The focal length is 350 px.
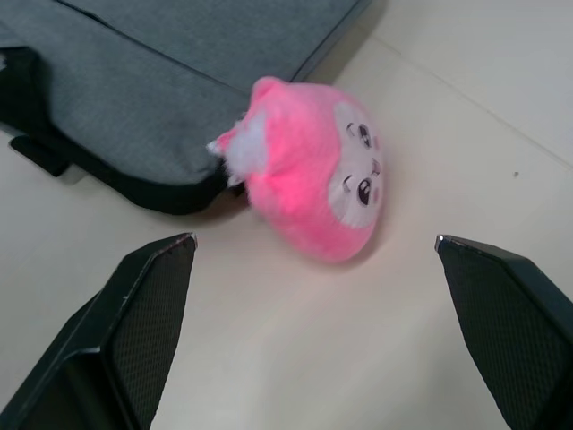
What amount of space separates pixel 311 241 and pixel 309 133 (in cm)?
4.9

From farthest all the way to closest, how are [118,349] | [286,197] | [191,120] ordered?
[191,120]
[286,197]
[118,349]

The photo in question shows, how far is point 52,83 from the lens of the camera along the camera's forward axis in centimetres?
22.9

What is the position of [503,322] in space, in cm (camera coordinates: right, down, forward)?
(4.5, 2.3, 7.2)

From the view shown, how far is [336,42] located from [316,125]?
5.15 inches

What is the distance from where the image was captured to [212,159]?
0.191 m

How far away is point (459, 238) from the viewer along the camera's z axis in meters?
0.097

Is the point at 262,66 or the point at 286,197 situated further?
the point at 262,66

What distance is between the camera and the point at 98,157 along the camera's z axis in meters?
0.202

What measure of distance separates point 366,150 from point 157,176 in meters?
0.111

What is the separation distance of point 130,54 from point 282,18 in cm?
10.9

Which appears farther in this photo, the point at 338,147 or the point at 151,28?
the point at 151,28

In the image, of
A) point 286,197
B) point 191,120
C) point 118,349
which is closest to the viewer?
point 118,349

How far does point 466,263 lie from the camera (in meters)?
0.088

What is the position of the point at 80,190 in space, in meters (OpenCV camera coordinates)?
(-0.129, -0.015, 0.217)

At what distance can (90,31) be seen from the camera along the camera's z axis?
0.255 meters

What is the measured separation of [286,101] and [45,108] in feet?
0.542

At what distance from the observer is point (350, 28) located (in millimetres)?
273

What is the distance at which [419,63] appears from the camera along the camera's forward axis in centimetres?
25.3

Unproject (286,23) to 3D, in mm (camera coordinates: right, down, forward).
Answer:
(0, -134, 247)

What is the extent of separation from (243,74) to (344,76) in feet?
0.235

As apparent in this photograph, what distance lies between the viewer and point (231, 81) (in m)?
0.222

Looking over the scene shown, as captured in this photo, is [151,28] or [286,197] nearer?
[286,197]
